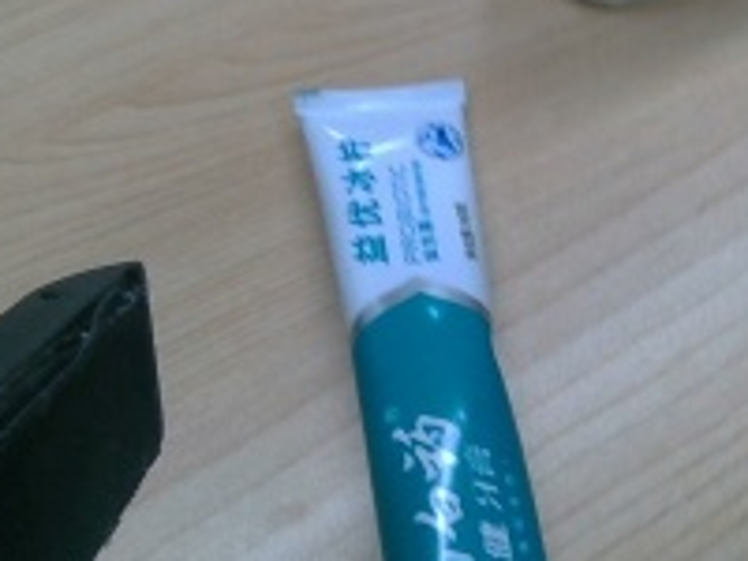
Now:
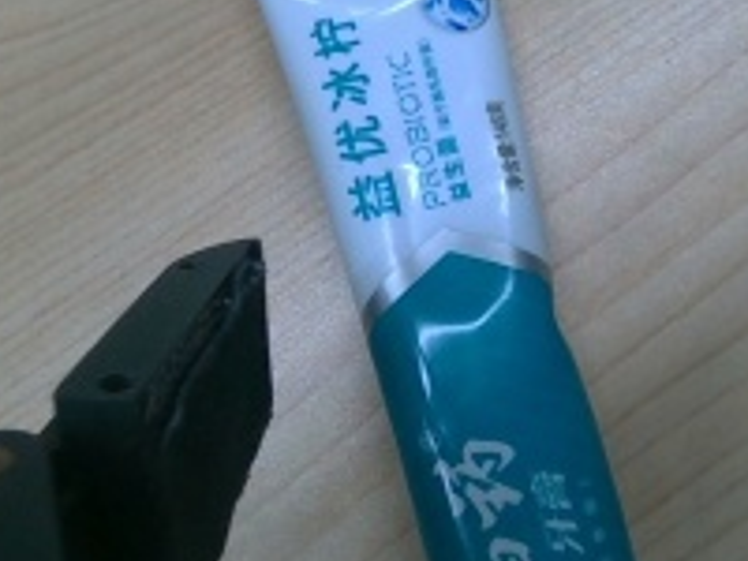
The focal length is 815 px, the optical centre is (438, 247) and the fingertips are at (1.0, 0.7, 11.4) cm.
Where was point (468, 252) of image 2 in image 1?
[434, 294]
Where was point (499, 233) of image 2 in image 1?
[458, 285]
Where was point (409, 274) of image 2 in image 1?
[388, 303]
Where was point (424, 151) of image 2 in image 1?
[408, 227]
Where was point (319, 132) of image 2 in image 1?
[334, 206]
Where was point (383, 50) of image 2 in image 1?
[387, 162]
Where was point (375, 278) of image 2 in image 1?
[363, 303]
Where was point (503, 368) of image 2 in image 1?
[451, 370]
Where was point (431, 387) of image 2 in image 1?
[396, 378]
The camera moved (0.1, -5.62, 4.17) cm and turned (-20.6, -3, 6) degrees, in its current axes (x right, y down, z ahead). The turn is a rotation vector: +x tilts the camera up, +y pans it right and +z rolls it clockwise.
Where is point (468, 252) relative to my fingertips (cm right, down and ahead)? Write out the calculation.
Match in image 1: (434, 294)
Lens distortion: small
With the camera's turn undone = (434, 294) rotated by (20.6, 3, -6) degrees = (467, -9)
Parallax in y = -9 - 252 = -261 px
Pixels from centre = -9 - 247 = -256 px
Depth = (focal length * move down - pixels from centre * move ahead) / parallax = (815 * (-5.62) - (-256) * 4.17) / (-261) = (-4580.3 - (-1067.52)) / (-261) = -3512.78 / (-261) = 13.5 cm
Right of the camera = (x - centre x) * depth / focal length = (468 - 438) * 13.5 / 815 = 0.5 cm
Down from the camera = (y - centre y) * depth / focal length = (252 - 247) * 13.5 / 815 = 0.1 cm
From the fingertips = (right, down, depth) - fingertips = (0.5, 0.1, 13.5) - (1.0, 0.7, 11.4) = (-0.5, -0.6, 2.1) cm
Between the fingers? no
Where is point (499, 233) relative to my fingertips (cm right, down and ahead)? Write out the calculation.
Match in image 1: (458, 285)
Lens distortion: small
With the camera's turn undone = (458, 285) rotated by (20.6, 3, -6) degrees = (491, -21)
Parallax in y = -21 - 233 = -254 px
Pixels from centre = -21 - 247 = -268 px
Depth = (focal length * move down - pixels from centre * move ahead) / parallax = (815 * (-5.62) - (-268) * 4.17) / (-254) = (-4580.3 - (-1117.56)) / (-254) = -3462.74 / (-254) = 13.6 cm
Right of the camera = (x - centre x) * depth / focal length = (499 - 438) * 13.6 / 815 = 1.0 cm
Down from the camera = (y - centre y) * depth / focal length = (233 - 247) * 13.6 / 815 = -0.2 cm
From the fingertips = (right, down, depth) - fingertips = (1.0, -0.2, 13.6) - (1.0, 0.7, 11.4) = (0.0, -0.9, 2.2) cm
Between the fingers? no
